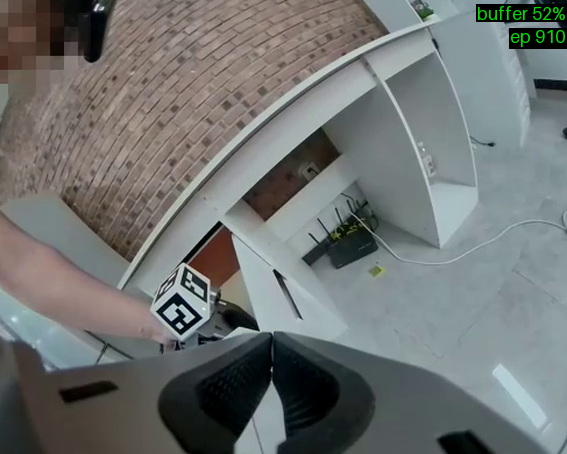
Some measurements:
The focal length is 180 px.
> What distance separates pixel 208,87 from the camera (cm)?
72.1 cm
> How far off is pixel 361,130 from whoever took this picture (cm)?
59.0 cm
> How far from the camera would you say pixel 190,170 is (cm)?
82.7 cm
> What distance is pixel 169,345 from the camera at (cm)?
21.0 cm
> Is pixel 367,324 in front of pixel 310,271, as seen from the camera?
yep
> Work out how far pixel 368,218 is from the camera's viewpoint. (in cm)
101.3 cm
